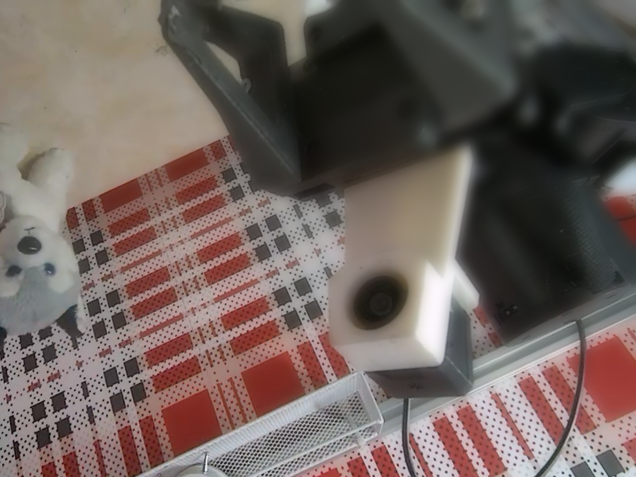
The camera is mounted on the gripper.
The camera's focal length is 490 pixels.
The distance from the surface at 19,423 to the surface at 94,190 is 32.1 cm.
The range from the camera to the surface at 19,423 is 60.7 cm.
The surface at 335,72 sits 20.5 cm from the camera.
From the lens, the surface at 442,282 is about 17.5 cm away.
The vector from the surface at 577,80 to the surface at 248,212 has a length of 50.9 cm.
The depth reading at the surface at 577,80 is 28.3 cm.
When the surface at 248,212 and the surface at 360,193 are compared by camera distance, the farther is the surface at 248,212.
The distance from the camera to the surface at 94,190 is 67.4 cm.
